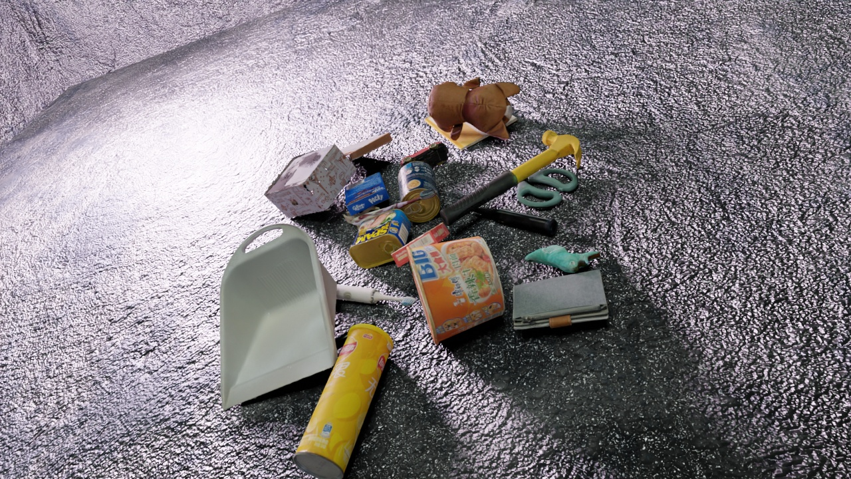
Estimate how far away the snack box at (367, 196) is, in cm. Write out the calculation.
Opposite edges: (345, 202), (385, 185)
Physical size ~ 8.9 cm
Apparent size = sqrt((385 - 345)**2 + (202 - 185)**2) = 43 px
Focal length ~ 610 px
Depth = focal length * physical size / apparent size = 610 * 8.9 / 43 = 126.3 cm
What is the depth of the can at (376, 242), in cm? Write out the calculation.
Opposite edges: (349, 252), (411, 226)
Physical size ~ 12.3 cm
Apparent size = sqrt((411 - 349)**2 + (252 - 226)**2) = 67 px
Depth = focal length * physical size / apparent size = 610 * 12.3 / 67 = 112.0 cm
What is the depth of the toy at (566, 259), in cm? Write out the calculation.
Opposite edges: (524, 259), (599, 254)
Physical size ~ 11.5 cm
Apparent size = sqrt((599 - 524)**2 + (259 - 254)**2) = 75 px
Depth = focal length * physical size / apparent size = 610 * 11.5 / 75 = 93.5 cm
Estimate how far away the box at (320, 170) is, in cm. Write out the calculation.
Opposite edges: (265, 193), (390, 136)
Physical size ~ 30.5 cm
Apparent size = sqrt((390 - 265)**2 + (193 - 136)**2) = 137 px
Depth = focal length * physical size / apparent size = 610 * 30.5 / 137 = 135.8 cm
